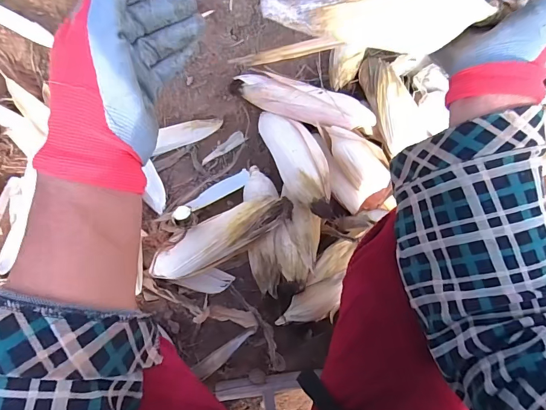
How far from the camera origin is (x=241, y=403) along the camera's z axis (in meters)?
0.662

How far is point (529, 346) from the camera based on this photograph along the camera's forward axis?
10.29 inches

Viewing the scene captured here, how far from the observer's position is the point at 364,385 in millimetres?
376

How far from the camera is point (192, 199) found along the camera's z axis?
2.223 feet

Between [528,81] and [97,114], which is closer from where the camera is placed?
[97,114]

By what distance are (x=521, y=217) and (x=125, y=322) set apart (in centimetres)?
29.4

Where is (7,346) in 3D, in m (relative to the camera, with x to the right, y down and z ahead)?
(-0.144, 0.077, 0.199)

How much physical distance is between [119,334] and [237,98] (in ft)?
1.869

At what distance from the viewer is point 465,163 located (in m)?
0.283

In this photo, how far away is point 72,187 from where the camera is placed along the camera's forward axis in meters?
0.214

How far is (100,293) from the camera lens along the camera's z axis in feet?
0.759

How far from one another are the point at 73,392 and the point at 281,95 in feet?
1.812

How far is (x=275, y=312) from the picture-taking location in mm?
668

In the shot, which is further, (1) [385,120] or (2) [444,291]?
(1) [385,120]

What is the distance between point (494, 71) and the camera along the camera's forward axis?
0.892 ft

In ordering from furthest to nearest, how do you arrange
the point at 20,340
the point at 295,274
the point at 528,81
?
the point at 295,274, the point at 528,81, the point at 20,340

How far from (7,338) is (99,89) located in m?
0.148

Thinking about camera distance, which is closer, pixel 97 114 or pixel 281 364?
pixel 97 114

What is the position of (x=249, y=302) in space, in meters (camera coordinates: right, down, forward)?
(-0.043, 0.176, 0.663)

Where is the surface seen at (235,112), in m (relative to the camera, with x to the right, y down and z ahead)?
(-0.074, -0.183, 0.727)

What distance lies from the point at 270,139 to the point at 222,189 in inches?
5.20

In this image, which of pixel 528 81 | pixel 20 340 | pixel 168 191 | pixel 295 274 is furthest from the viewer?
pixel 168 191

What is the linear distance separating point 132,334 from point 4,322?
7.2 centimetres
